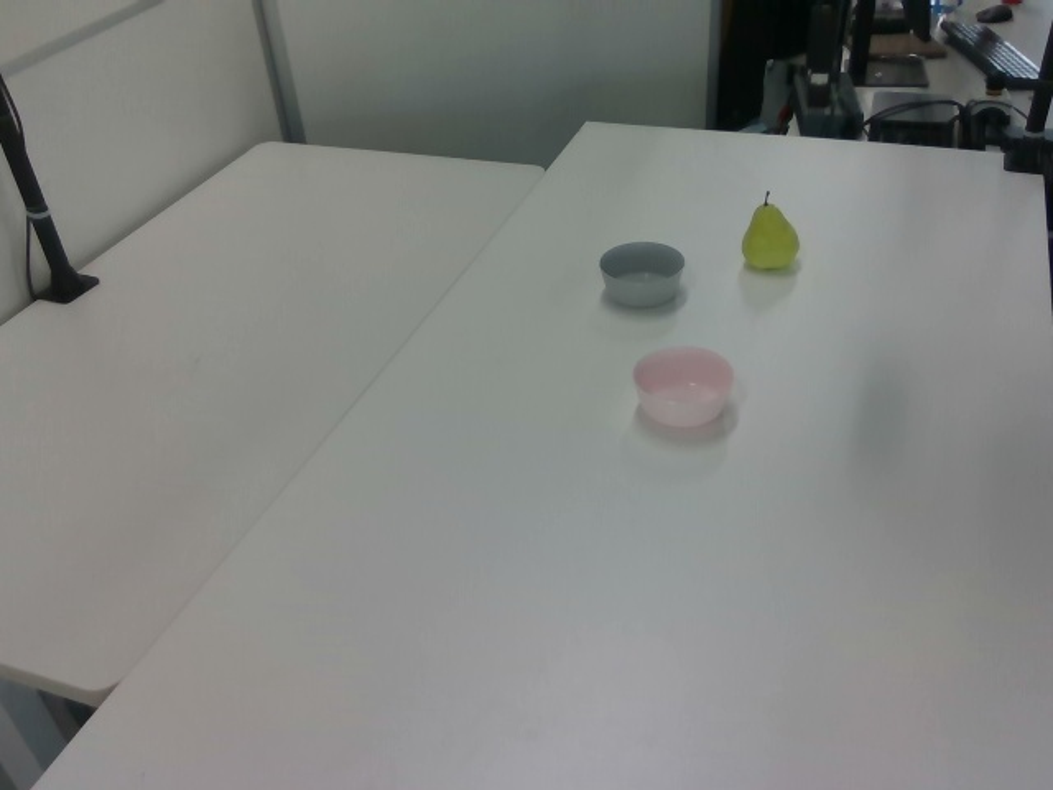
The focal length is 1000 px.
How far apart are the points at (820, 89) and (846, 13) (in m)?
0.08
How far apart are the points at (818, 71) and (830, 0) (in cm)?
6.7
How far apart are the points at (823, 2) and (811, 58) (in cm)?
5.7
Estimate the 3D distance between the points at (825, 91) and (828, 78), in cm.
1.3
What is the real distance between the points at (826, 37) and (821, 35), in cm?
0.5
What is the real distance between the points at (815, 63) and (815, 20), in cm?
4.0
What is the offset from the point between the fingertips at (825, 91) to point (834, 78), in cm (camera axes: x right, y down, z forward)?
2.0, -2.4, 3.0
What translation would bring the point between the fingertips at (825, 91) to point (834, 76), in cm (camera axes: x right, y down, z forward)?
2.0, -2.5, 2.9
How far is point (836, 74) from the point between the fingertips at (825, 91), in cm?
4.4
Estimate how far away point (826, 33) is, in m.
0.98
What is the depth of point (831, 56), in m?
0.99
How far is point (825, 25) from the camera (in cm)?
98.0
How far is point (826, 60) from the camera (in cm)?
99.4
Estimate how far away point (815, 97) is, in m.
1.03
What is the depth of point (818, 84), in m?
1.02
